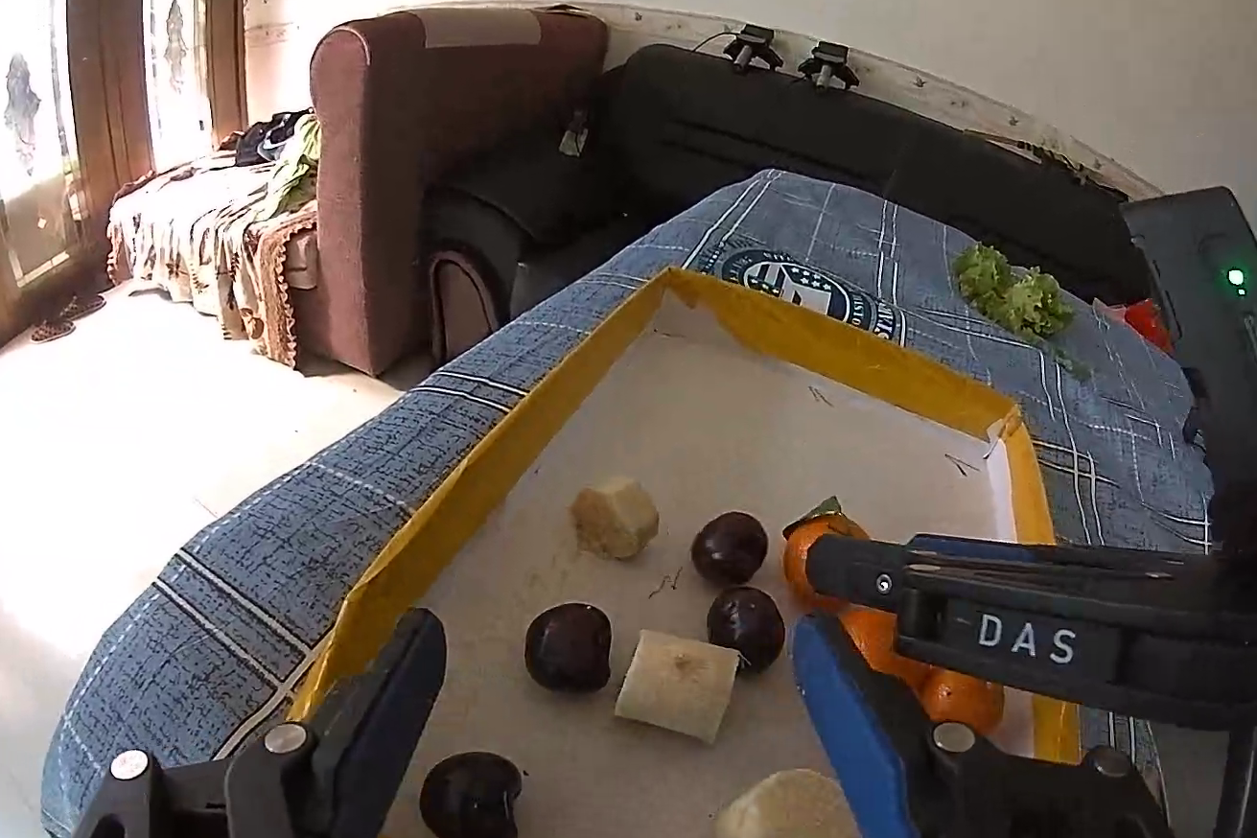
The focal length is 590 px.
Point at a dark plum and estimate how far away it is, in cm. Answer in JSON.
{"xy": [569, 647], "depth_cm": 16.7}
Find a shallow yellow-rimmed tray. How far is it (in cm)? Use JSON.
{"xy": [394, 573], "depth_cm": 16.1}
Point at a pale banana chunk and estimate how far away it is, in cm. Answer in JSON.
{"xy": [677, 686], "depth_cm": 15.5}
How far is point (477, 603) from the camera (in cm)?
19.2
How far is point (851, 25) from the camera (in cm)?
124.3
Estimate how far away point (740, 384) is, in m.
0.315
